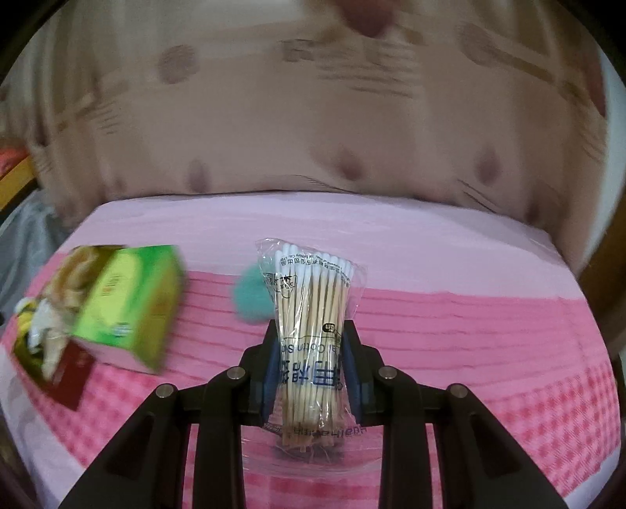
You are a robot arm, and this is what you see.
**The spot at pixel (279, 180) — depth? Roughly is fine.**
Its depth is about 40 centimetres.

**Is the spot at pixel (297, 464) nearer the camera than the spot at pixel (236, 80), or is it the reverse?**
Closer: the spot at pixel (297, 464)

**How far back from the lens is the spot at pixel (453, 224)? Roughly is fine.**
Its depth is about 35 centimetres.

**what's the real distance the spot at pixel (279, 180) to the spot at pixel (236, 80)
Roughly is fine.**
Approximately 20 centimetres.

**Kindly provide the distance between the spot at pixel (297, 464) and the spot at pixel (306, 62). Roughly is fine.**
About 47 centimetres.

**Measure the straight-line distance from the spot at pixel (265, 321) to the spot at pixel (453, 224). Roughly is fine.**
It's about 33 centimetres.

